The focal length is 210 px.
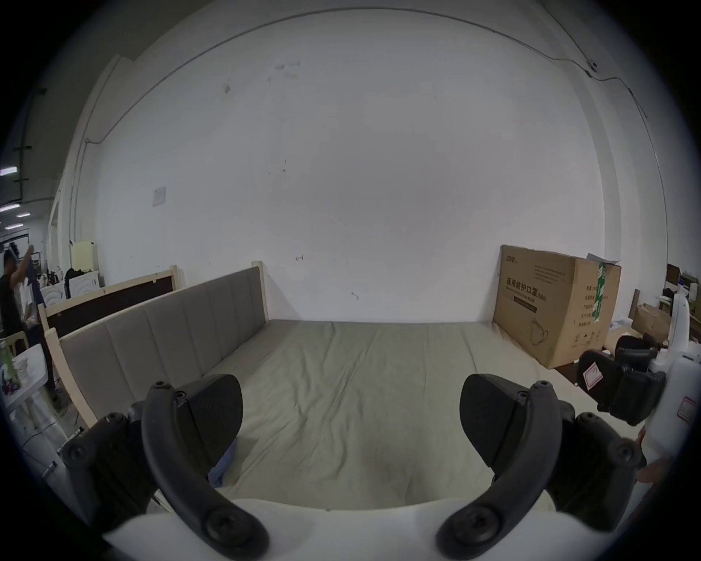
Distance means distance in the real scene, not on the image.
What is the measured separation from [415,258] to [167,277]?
5.979ft

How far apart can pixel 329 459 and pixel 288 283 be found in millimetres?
1023

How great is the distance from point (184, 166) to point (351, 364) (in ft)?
6.091

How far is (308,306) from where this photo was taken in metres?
1.274

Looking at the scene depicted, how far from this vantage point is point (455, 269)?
3.756 ft

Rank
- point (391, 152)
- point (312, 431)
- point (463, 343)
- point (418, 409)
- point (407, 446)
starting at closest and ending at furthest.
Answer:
point (407, 446)
point (312, 431)
point (418, 409)
point (463, 343)
point (391, 152)

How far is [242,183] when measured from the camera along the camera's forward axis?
1143 mm

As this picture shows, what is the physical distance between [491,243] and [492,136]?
2.396ft

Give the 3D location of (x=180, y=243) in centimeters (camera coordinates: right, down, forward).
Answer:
(-135.0, -30.2, 127.0)

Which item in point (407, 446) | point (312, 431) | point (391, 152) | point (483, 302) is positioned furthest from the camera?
point (483, 302)

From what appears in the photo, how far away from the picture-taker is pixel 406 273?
1.177 m

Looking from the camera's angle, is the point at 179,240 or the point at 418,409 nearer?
the point at 418,409

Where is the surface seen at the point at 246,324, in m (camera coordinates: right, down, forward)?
(-0.562, 0.231, 1.023)

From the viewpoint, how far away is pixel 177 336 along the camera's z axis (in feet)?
1.829

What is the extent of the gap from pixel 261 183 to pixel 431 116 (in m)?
1.149

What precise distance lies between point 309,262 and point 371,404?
864mm

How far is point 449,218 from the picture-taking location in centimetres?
108.7

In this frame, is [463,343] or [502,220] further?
[502,220]

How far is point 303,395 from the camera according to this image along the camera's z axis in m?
0.621

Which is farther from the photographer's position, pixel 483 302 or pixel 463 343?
pixel 483 302

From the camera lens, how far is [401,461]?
1.216ft

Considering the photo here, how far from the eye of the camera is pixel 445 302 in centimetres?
119.1

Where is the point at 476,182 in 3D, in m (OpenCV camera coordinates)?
(0.761, -0.601, 1.019)
